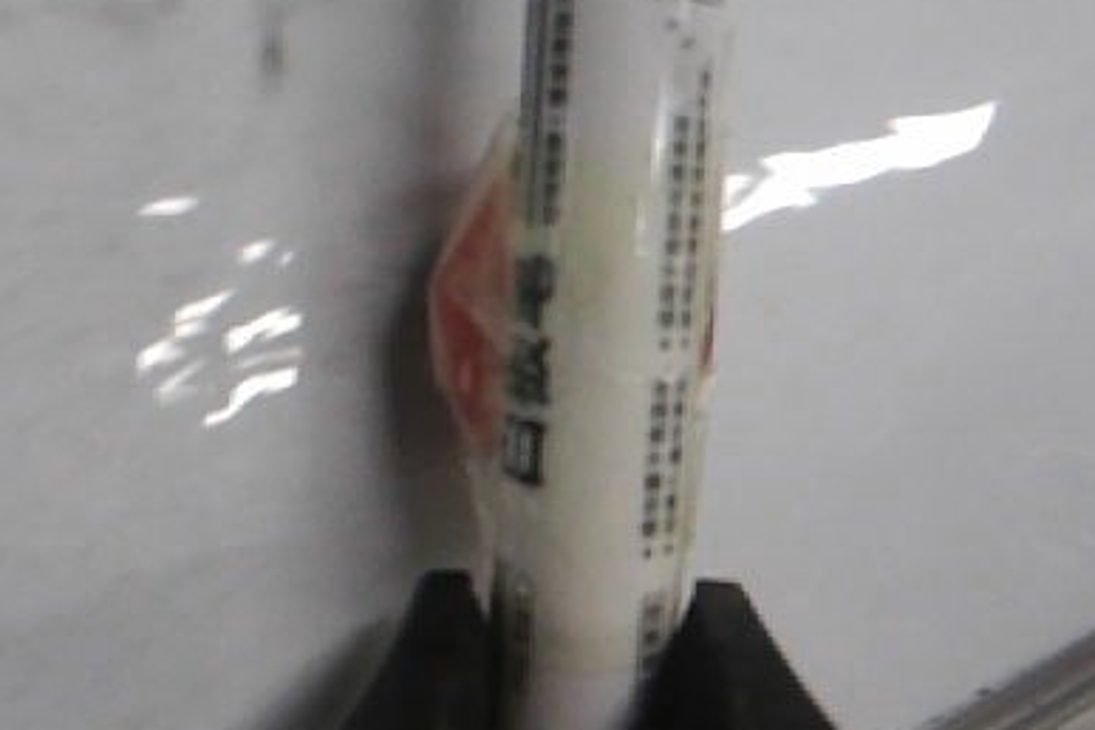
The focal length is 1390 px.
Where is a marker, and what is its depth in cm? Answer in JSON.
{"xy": [618, 142], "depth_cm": 10.4}
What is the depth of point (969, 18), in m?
0.17
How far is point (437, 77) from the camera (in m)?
0.14
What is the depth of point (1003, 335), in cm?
17.6
